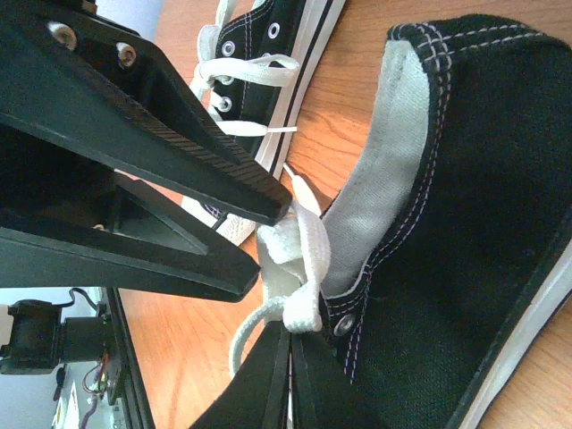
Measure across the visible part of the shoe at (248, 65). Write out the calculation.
Real size ≈ 7.5 cm
Edges: (199, 47), (307, 87)
Apparent size = √((307 − 199)² + (87 − 47)²) = 115 px
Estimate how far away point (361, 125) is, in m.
0.188
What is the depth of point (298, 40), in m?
0.207
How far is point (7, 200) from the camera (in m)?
0.090
